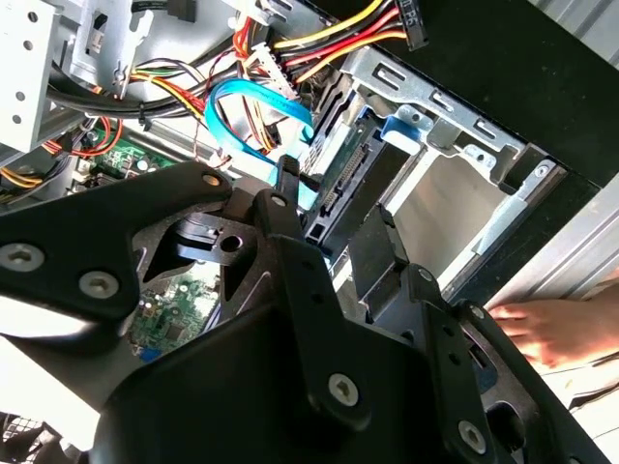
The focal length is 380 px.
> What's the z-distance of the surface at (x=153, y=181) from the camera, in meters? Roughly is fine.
0.10
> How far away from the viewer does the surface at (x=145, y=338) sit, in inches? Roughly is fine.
16
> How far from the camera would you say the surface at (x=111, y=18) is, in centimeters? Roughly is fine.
22
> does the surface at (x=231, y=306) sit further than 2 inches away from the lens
yep
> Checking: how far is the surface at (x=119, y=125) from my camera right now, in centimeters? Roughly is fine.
28
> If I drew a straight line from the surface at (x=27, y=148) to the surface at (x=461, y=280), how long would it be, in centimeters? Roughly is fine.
20
